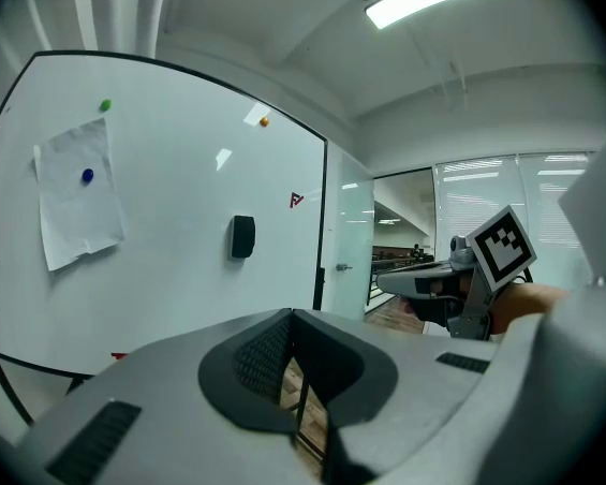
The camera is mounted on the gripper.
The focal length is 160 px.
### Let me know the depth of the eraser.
roughly 0.41 m

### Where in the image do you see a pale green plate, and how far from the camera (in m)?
not in the image

